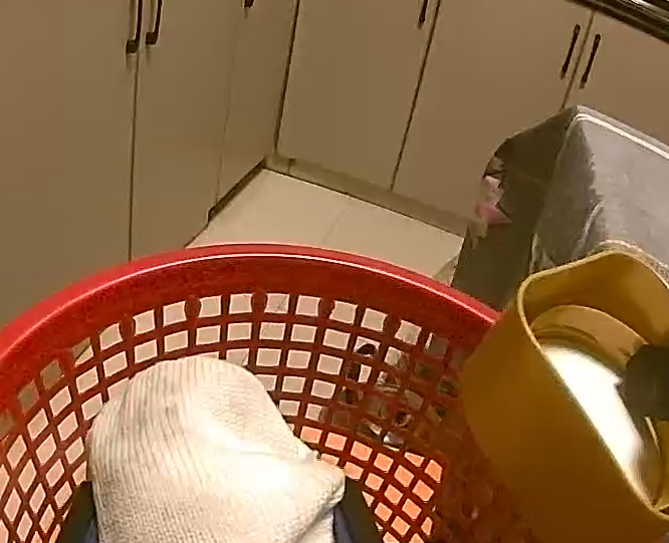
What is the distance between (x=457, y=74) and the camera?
4.957 feet

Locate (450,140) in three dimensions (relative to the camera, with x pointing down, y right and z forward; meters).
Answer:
(-0.351, 0.316, 1.611)

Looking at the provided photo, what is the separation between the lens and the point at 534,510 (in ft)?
0.39

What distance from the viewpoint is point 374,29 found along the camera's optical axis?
151.4 centimetres

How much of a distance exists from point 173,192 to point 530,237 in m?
0.84

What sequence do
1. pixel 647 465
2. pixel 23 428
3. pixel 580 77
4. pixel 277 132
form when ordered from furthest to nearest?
pixel 277 132 > pixel 580 77 > pixel 23 428 > pixel 647 465

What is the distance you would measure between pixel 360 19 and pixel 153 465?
1.57 m

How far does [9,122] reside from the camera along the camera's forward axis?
26.08 inches

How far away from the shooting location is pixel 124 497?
0.297ft

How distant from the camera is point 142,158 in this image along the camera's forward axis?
3.434ft

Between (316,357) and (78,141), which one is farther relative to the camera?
(78,141)

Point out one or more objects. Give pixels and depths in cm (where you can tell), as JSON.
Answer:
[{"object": "crumpled white cloth", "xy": [206, 504], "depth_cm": 8.9}, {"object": "container", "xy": [556, 444], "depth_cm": 11.3}, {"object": "red mesh basket", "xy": [45, 394]}]

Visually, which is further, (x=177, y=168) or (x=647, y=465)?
(x=177, y=168)

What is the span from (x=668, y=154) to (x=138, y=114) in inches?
31.29

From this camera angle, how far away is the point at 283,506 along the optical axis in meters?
0.09

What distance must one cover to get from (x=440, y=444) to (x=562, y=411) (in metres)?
0.13

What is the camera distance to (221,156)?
4.657ft

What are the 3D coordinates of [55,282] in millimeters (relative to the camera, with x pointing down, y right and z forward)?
(12, -434, 898)
